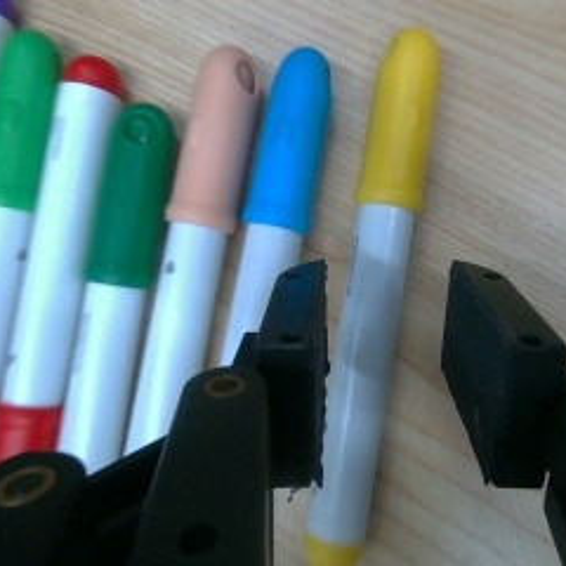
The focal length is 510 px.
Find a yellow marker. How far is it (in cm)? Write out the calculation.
Location: (369, 293)
Edge pixels: (345, 294), (401, 302)
Apparent span = sqrt((401 - 345)**2 + (302 - 294)**2) = 57 px
Actual span ~ 1.4 cm
Depth = focal length * actual span / apparent span = 510 * 1.4 / 57 = 12.5 cm
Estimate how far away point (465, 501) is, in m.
0.134
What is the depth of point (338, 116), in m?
0.141
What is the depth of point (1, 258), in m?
0.128
